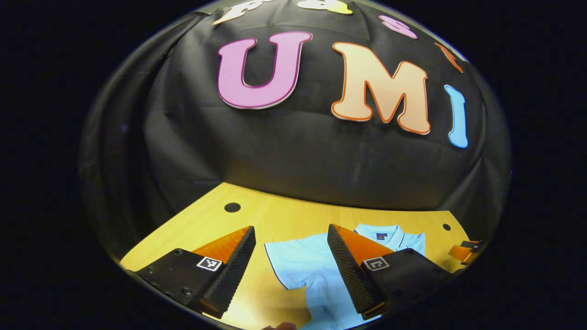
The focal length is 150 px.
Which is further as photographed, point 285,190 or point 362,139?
point 285,190

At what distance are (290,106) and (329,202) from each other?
0.37 metres

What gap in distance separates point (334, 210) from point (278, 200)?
0.618 feet

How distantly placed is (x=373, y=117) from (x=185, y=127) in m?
0.66

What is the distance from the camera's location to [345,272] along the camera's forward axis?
0.08 meters

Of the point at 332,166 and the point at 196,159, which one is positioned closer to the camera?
the point at 332,166

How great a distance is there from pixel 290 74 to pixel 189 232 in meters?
0.55

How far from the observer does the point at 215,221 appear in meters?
0.34

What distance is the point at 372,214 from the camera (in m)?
0.41

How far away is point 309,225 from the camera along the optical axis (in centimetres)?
37.0

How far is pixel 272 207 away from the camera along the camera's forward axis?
438 mm

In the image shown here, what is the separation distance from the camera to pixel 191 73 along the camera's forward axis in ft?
1.16

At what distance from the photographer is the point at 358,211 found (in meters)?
0.44

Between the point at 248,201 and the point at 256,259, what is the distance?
0.24 m

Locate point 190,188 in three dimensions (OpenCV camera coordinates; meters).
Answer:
(-0.456, 0.108, 0.527)

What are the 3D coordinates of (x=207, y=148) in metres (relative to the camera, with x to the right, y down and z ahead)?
(-0.326, -0.079, 0.481)

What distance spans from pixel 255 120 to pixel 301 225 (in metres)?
0.36

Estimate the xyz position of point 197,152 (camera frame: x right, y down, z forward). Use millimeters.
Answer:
(-377, -64, 488)

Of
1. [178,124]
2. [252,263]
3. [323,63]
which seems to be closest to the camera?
[252,263]

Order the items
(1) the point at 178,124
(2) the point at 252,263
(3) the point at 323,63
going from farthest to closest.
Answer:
(1) the point at 178,124, (3) the point at 323,63, (2) the point at 252,263

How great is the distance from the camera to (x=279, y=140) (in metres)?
0.42

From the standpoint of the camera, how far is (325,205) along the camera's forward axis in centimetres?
46.6

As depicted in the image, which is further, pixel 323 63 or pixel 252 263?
pixel 323 63
